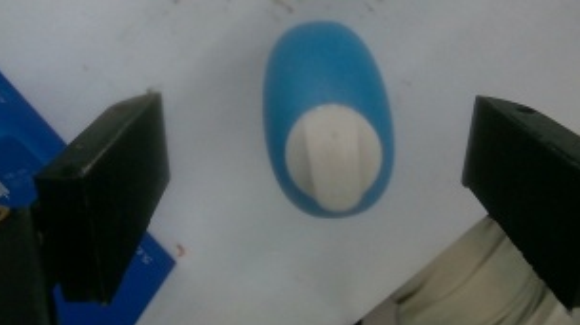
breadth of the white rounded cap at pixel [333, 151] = 3 centimeters
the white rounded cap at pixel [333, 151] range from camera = 13 centimeters
